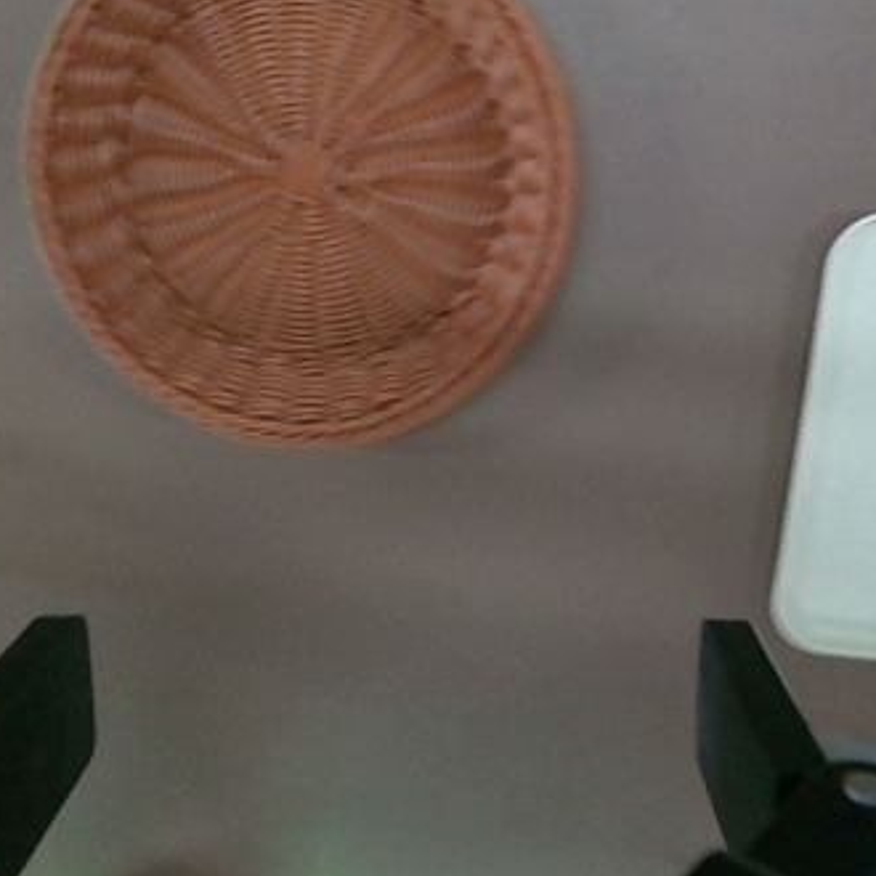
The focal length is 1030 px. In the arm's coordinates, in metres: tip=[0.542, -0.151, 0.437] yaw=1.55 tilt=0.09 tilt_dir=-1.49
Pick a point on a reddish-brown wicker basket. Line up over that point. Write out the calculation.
Reddish-brown wicker basket: at (303, 168)
Where the gripper would land: (515, 273)
Offset right in the picture ≈ -0.119 m
Offset up in the picture ≈ 0.055 m
Picture right, in the arm's axes = (cos(yaw), sin(yaw)) = (cos(1.55), sin(1.55)) = (0.021, 1.000)
Picture up, in the arm's axes = (-sin(yaw), cos(yaw)) = (-1.000, 0.021)
Move = offset right · picture right + offset up · picture up = -0.119 · (0.021, 1.000) + 0.055 · (-1.000, 0.021) = (-0.057, -0.118) m
Goal = tip + move = (0.542, -0.151) + (-0.057, -0.118) = (0.485, -0.269) m
Distance to move = √((-0.057)² + (-0.118)²) = 0.131 m
Lined up to begin with (within 0.02 m)? 0.131 ≥ 0.02, so no
